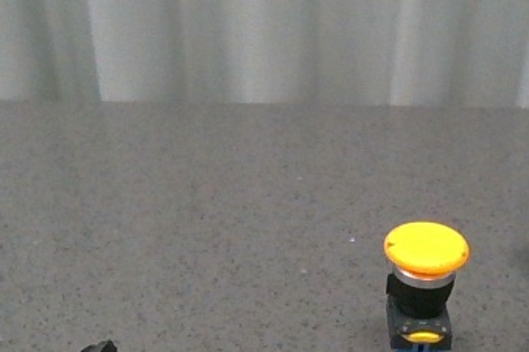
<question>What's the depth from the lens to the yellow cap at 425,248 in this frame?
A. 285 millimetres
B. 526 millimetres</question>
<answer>A</answer>
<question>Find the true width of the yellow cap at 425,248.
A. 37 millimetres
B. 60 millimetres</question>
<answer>A</answer>
